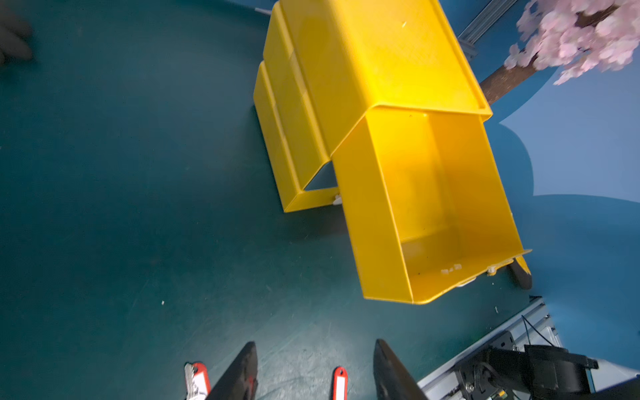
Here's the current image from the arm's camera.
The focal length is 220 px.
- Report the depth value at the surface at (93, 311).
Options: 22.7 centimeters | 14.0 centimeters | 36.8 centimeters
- 22.7 centimeters
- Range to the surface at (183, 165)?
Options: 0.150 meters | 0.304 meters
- 0.304 meters
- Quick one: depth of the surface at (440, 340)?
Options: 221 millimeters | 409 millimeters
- 409 millimeters
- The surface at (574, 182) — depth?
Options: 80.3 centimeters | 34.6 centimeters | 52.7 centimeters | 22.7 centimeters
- 52.7 centimeters
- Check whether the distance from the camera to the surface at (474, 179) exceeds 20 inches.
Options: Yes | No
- No
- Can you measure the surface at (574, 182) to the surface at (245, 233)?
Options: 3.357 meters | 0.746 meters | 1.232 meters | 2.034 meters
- 0.746 meters
